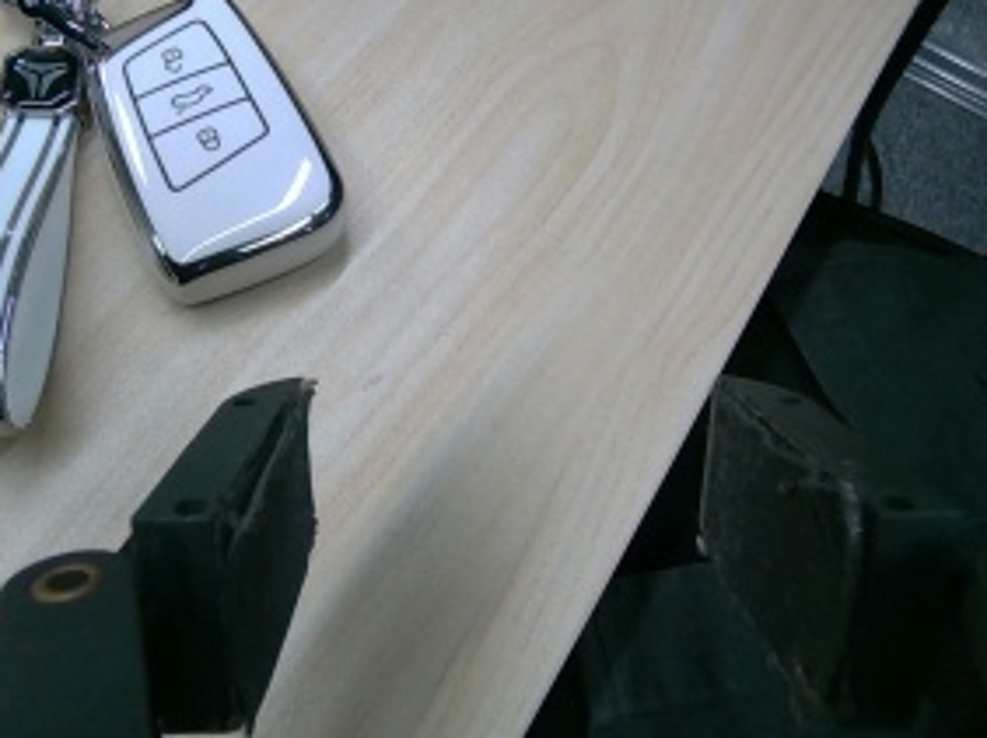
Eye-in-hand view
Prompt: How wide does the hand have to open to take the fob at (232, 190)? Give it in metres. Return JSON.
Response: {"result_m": 0.038}

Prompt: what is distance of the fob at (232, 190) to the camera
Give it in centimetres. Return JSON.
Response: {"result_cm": 14.6}

